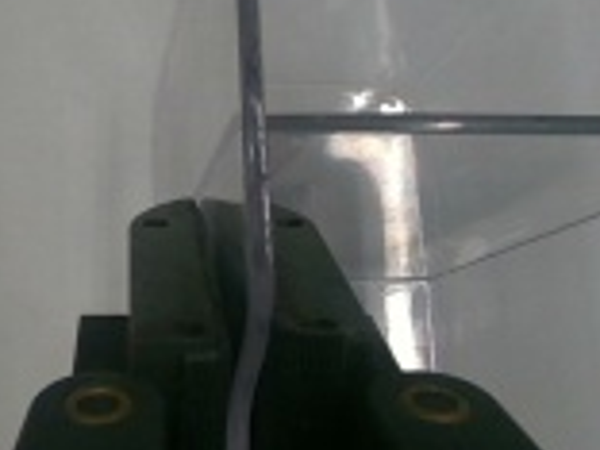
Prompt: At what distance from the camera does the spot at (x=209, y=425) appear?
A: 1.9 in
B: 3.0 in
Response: B

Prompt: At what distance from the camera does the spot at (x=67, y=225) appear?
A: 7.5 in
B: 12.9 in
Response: A

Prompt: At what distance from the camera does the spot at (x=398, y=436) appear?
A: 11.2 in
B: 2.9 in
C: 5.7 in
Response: B

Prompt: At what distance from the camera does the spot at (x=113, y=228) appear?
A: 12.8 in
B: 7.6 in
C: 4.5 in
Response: B

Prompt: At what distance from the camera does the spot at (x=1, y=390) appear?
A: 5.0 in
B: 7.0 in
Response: B

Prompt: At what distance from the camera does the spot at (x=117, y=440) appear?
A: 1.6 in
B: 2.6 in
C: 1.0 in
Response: B

